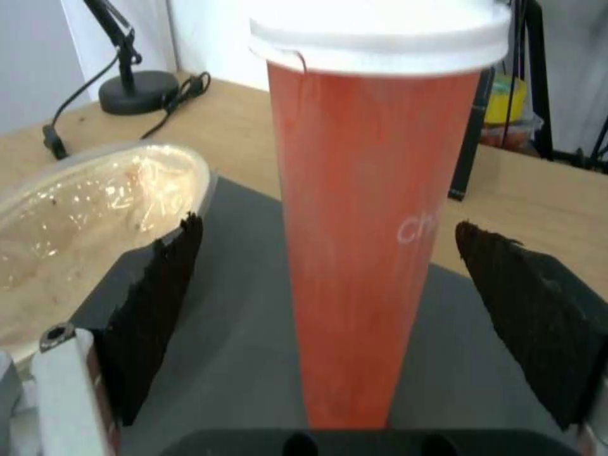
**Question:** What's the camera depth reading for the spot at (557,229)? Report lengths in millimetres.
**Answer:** 329

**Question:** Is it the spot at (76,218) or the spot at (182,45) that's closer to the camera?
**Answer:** spot at (76,218)

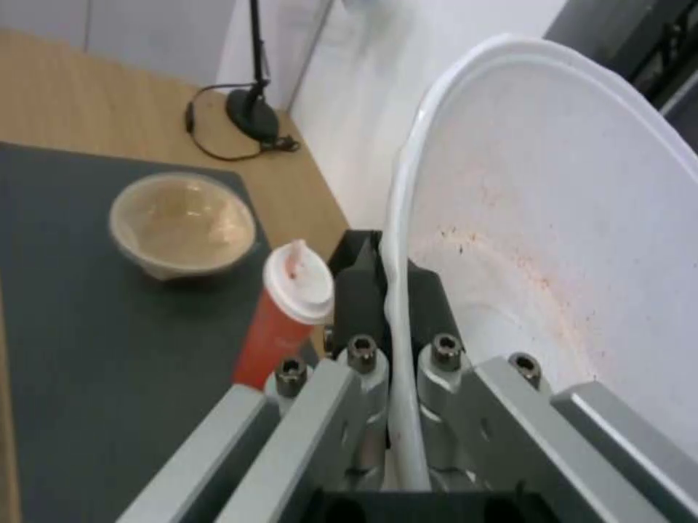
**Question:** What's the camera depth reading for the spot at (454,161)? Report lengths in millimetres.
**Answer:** 181

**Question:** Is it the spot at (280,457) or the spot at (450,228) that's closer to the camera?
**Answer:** spot at (280,457)

